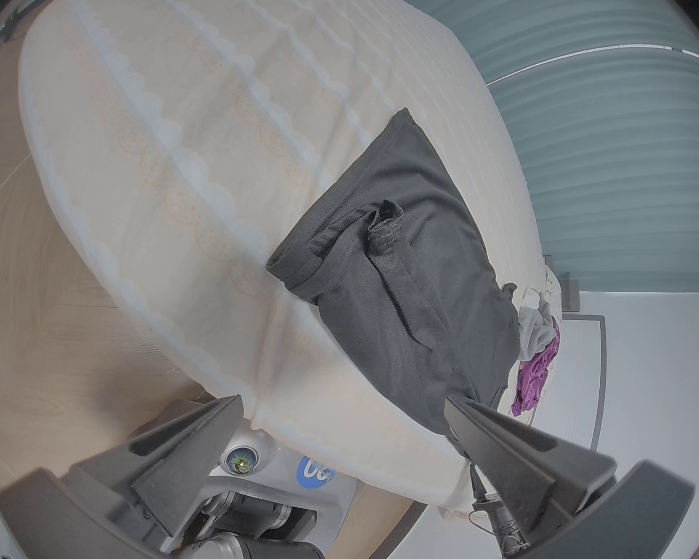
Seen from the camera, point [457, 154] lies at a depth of 0.328 m.
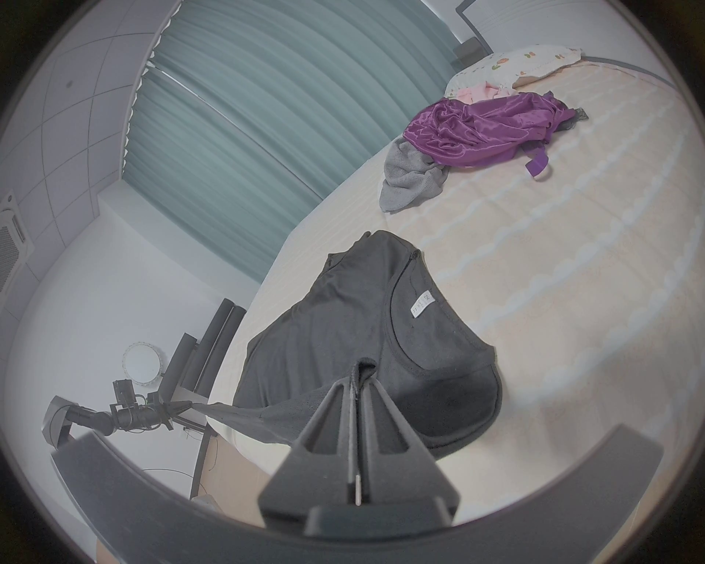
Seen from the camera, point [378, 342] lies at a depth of 0.231 m.
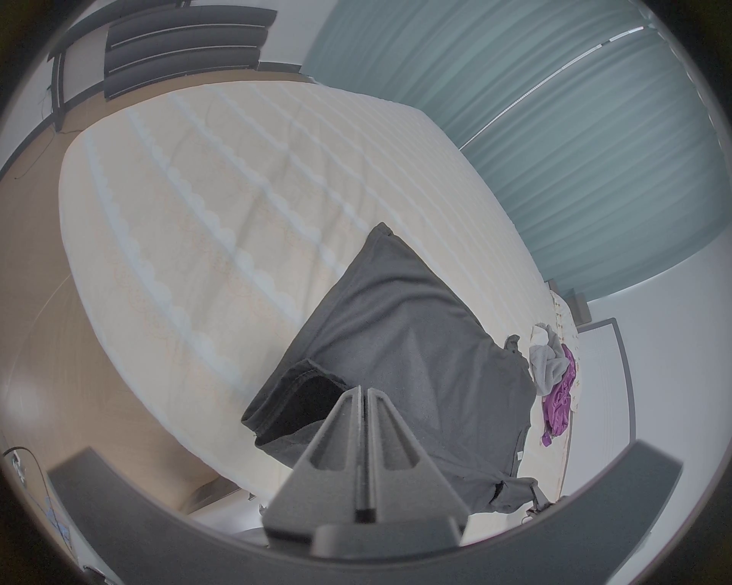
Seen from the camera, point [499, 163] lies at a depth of 1.051 m.
